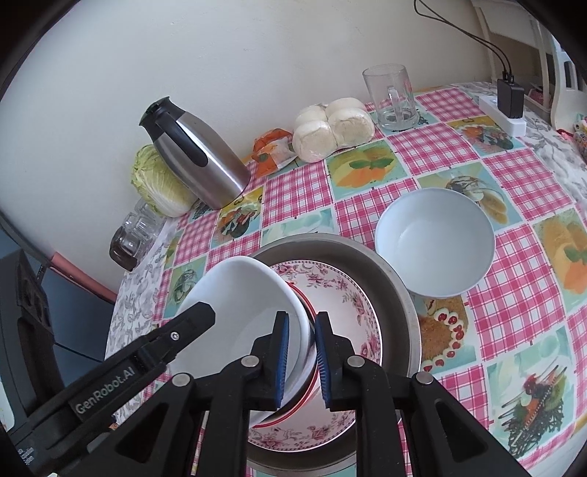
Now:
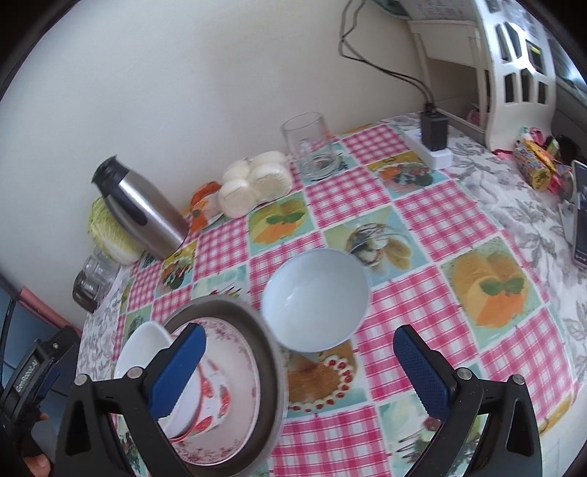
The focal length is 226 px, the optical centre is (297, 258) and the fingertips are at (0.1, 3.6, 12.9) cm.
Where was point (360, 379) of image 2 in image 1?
[471, 336]
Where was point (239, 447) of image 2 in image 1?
[344, 424]
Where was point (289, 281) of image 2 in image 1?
[401, 219]
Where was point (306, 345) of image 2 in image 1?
[427, 291]
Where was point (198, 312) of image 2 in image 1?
[289, 254]
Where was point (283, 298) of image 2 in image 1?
[394, 238]
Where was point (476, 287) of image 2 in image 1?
[561, 252]
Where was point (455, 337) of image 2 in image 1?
[549, 297]
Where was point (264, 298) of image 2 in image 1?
[376, 236]
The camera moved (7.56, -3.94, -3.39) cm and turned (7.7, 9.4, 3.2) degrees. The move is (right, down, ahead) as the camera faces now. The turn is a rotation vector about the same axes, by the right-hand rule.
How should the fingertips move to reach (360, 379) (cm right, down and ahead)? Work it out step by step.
Match in image 1: (471, 336)
Lens distortion: too large to triangulate
Estimated depth: about 20.5 cm
Right of the camera: about 6.6 cm
Down from the camera: about 12.6 cm
Offset = (right, down, depth) - fingertips = (6.6, 12.6, 20.5) - (0.1, 3.6, 12.9) = (6.5, 9.0, 7.6) cm
Would closing now pinch that exact spot? no
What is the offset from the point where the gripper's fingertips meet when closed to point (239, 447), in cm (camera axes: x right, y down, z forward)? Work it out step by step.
Match in image 1: (344, 424)
Lens distortion: too large to triangulate
Estimated depth: about 14.7 cm
Right of the camera: about -5.3 cm
Down from the camera: about 17.1 cm
Offset = (right, down, depth) - fingertips = (-5.3, 17.1, 14.7) - (0.1, 3.6, 12.9) = (-5.4, 13.5, 1.8) cm
Would closing now pinch that exact spot? no
